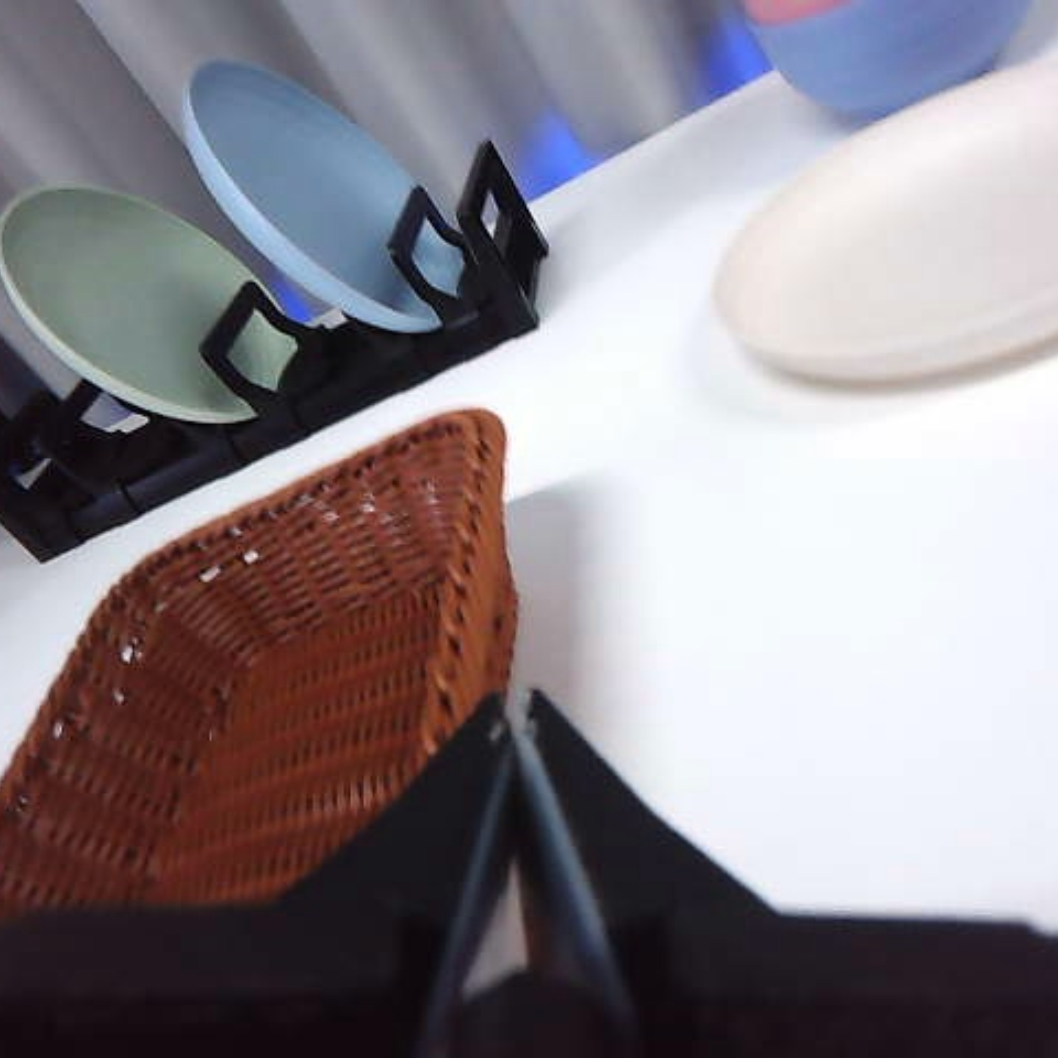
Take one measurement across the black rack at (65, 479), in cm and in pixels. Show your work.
Physical span ~ 10.2 cm
Edges: (227, 304), (301, 436)
Apparent span = sqrt((301 - 227)**2 + (436 - 304)**2) = 151 px
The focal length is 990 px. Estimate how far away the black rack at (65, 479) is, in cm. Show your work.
Distance = focal length * physical span / apparent span = 990 * 10.2 / 151 = 66.9 cm
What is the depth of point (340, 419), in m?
0.627
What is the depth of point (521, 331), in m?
0.579
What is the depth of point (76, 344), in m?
0.585
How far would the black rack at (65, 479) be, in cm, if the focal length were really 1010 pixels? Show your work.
Distance = focal length * physical span / apparent span = 1010 * 10.2 / 151 = 68.2 cm
